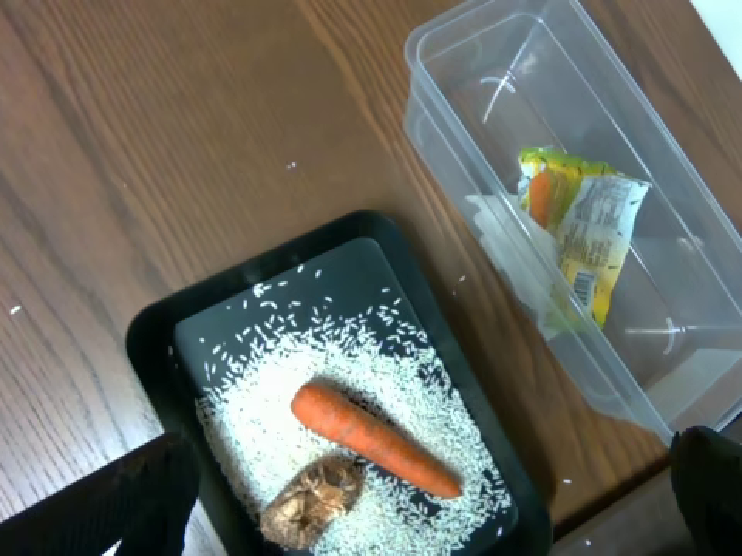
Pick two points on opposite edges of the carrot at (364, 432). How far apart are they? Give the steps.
Actual size ~ 13.2 cm
Edges: (295, 395), (458, 483)
Apparent size = sqrt((458 - 295)**2 + (483 - 395)**2) = 185 px
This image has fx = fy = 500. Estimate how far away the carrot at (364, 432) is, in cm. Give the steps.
Depth = focal length * actual size / apparent size = 500 * 13.2 / 185 = 35.7 cm
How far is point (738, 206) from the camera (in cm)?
46.9
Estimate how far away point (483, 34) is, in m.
0.365
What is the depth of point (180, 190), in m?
0.363
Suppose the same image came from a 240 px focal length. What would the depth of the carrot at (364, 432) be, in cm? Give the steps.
Depth = focal length * actual size / apparent size = 240 * 13.2 / 185 = 17.1 cm
